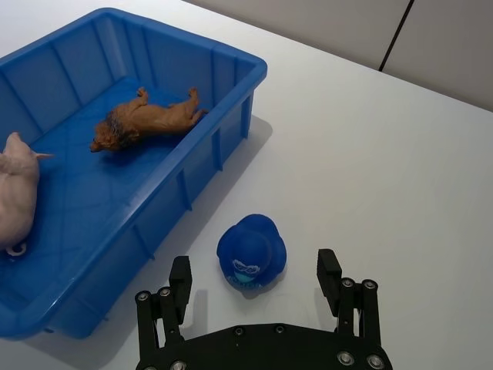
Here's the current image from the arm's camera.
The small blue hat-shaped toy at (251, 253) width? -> 5 cm
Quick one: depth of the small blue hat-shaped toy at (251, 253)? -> 18 cm
